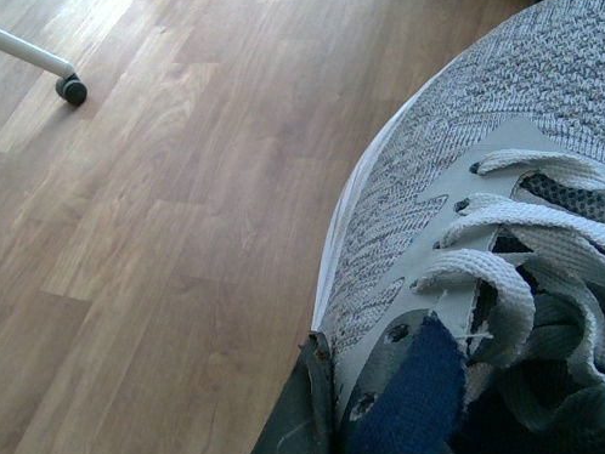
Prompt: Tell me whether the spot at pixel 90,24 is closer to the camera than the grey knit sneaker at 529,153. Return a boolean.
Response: False

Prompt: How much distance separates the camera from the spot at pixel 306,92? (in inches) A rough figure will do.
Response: 33 in or so.

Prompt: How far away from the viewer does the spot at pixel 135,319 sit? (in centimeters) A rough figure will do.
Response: 67 cm or so.

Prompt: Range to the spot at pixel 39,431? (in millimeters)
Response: It's 608 mm away.

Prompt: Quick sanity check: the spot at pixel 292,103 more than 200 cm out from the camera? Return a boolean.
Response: False

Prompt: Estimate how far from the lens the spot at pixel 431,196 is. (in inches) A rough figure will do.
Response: It's about 4 in away.

